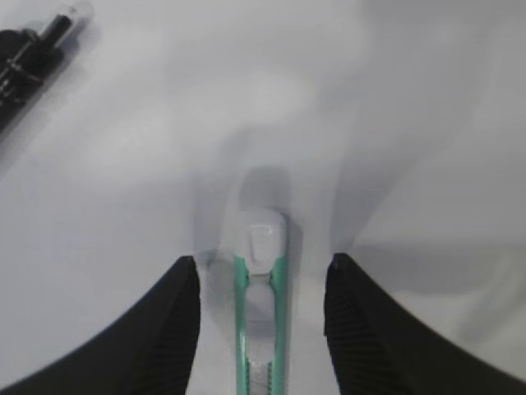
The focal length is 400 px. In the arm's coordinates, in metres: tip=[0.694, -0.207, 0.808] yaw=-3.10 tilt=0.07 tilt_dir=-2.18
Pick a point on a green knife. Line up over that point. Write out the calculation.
Green knife: at (262, 296)
Spot straight below the gripper: (260, 266)
Offset right in the image: about 0.000 m
Offset up in the image: about -0.007 m
Image right, in the arm's axes = (cos(yaw), sin(yaw)) = (cos(-3.10), sin(-3.10)) = (-0.999, -0.042)
Image up, in the arm's axes = (-sin(yaw), cos(yaw)) = (0.042, -0.999)
Move = offset right * image right + offset up * image up = 0.000 * (-0.999, -0.042) + (-0.007) * (0.042, -0.999) = (0.000, 0.007) m
Goal = tip + move = (0.694, -0.207) + (0.000, 0.007) = (0.694, -0.200) m
Length of the move = sqrt(0.000^2 + 0.007^2) = 0.007 m
Lined up to begin with (within 0.02 m)? 0.007 < 0.02, so yes
